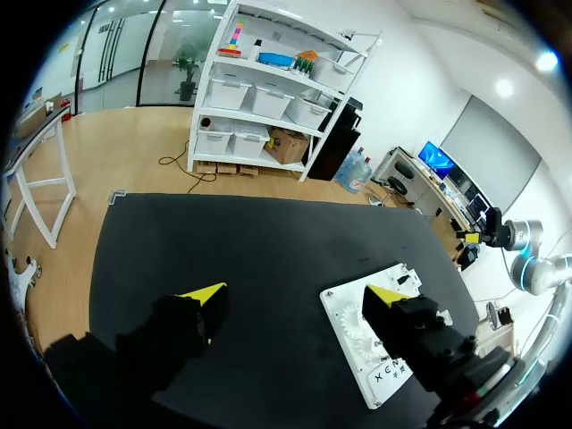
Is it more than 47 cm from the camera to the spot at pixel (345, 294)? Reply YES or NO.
NO
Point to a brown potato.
I can't answer that: there isn't a brown potato in the photo.
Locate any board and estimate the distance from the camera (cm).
(383, 357), 21 cm
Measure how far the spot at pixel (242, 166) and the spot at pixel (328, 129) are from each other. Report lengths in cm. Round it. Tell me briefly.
84 cm
